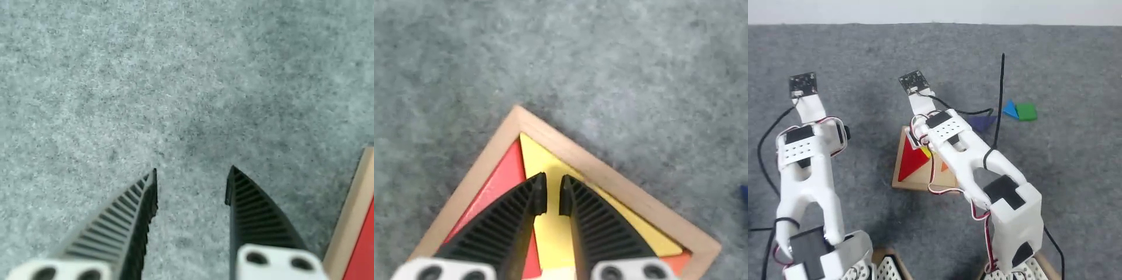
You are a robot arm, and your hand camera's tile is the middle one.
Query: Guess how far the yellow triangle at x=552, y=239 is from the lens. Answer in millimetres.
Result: approximately 131 millimetres
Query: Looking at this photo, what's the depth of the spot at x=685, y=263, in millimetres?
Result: approximately 130 millimetres
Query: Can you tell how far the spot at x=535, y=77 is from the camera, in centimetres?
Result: approximately 13.8 centimetres
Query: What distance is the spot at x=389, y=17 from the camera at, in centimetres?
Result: approximately 14.0 centimetres
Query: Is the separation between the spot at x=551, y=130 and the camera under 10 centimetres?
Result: no
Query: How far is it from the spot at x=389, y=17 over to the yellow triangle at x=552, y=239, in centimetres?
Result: approximately 14.5 centimetres
